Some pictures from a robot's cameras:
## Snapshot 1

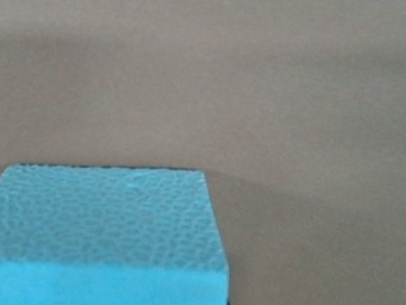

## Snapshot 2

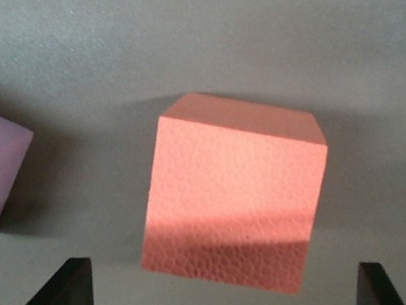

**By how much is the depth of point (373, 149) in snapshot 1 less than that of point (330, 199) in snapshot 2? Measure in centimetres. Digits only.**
5.2

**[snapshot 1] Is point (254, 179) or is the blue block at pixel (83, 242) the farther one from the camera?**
point (254, 179)

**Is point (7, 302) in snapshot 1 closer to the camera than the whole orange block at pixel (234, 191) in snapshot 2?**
Yes

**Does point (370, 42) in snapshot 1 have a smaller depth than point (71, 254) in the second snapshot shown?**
Yes

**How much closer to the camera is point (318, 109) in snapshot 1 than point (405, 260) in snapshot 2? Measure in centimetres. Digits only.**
6.2

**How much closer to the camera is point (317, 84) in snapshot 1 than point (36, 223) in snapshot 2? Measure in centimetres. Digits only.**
8.2

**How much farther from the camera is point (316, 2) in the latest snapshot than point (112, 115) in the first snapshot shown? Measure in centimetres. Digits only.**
4.1

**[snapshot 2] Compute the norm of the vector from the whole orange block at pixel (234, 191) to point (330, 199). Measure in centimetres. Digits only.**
8.0

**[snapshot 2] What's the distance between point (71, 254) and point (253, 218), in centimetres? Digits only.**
12.2

